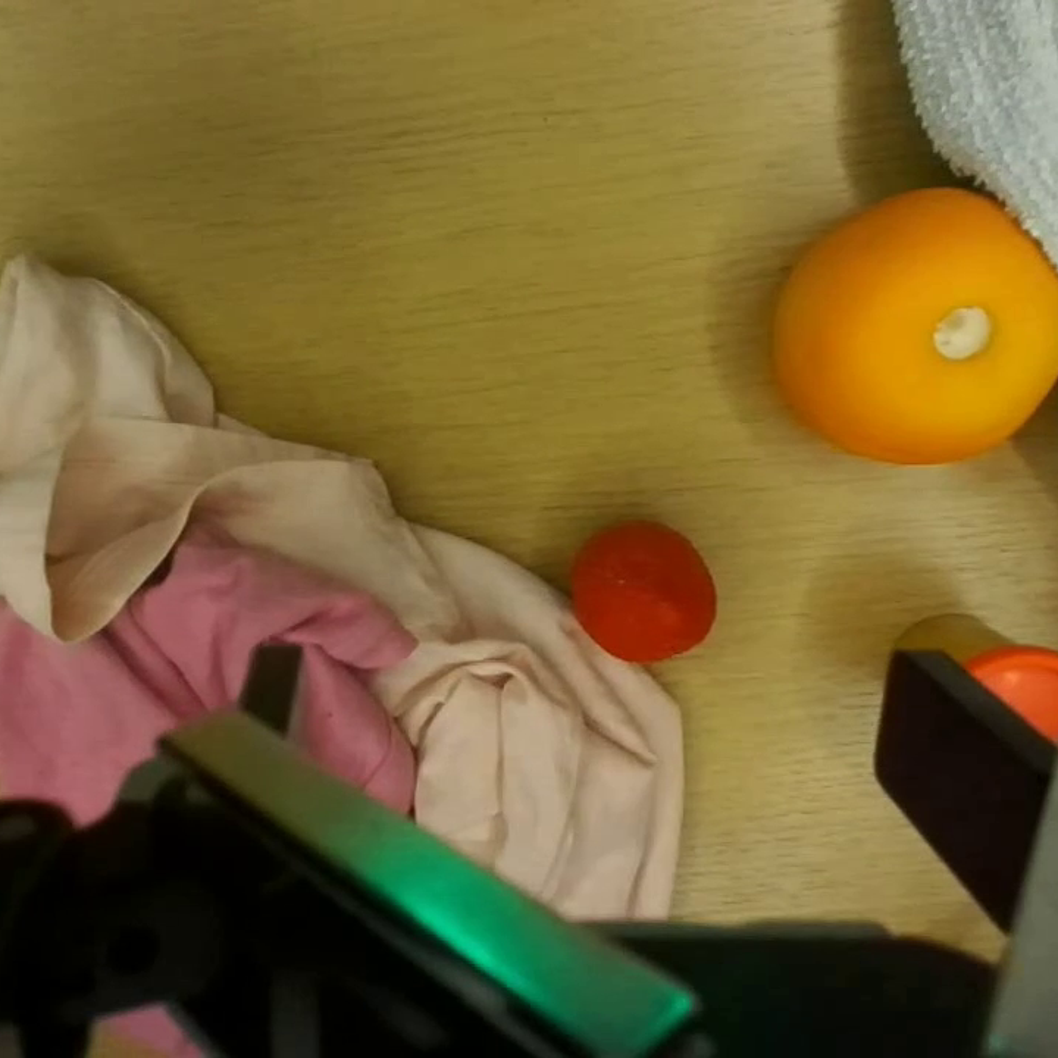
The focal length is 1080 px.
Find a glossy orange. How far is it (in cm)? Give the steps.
Location: (919, 328)
Opposite edges: (824, 232), (1013, 434)
Apparent size = √((1013 - 824)² + (434 - 232)²) = 277 px
Physical size ≈ 7.6 cm
Depth = focal length × physical size / apparent size = 1080 × 7.6 / 277 = 29.6 cm
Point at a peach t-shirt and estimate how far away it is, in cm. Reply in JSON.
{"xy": [318, 520], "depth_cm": 33.0}
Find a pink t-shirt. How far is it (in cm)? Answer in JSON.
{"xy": [80, 720], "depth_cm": 32.5}
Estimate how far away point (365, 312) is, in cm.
34.8
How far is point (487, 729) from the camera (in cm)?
34.8
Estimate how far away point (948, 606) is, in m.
0.36
